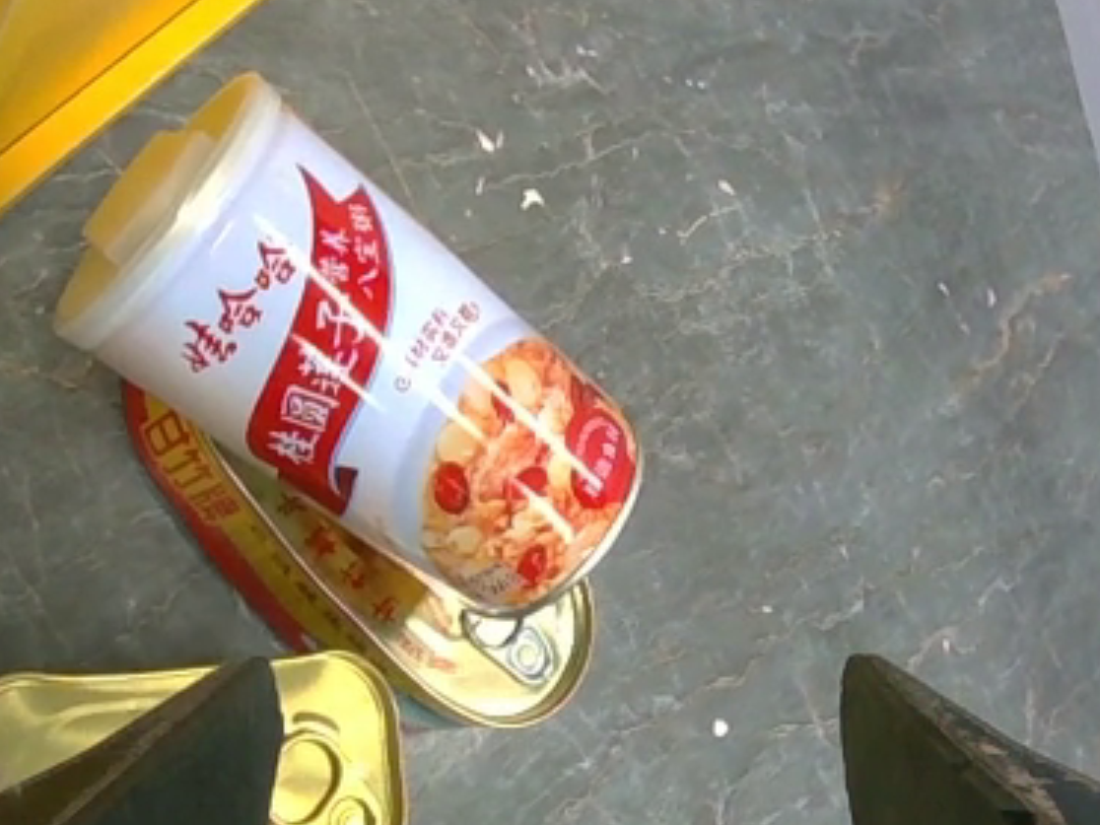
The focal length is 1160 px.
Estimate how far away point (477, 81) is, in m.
0.41
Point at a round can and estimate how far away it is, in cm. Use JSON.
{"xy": [252, 282], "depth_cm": 21.5}
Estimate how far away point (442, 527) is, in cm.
25.3
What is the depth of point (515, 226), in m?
0.41
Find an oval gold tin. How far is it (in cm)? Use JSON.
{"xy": [489, 672], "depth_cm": 31.3}
